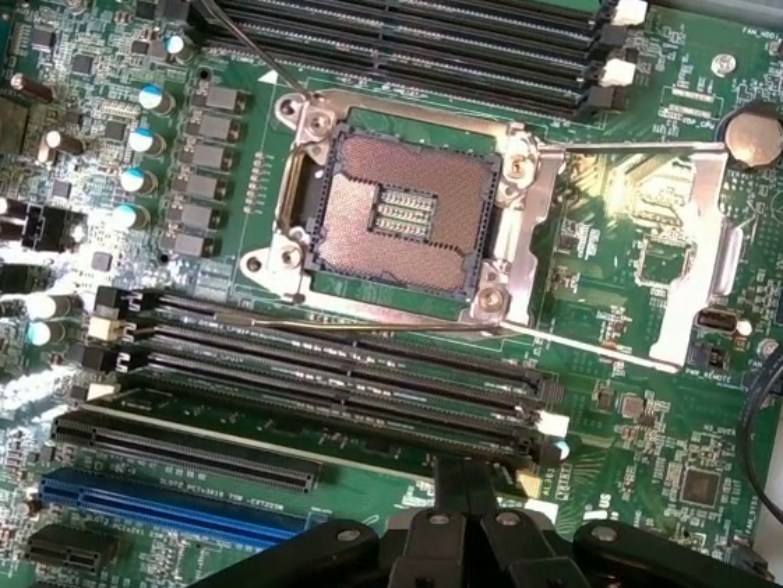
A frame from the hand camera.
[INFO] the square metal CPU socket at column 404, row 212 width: 5.8 centimetres
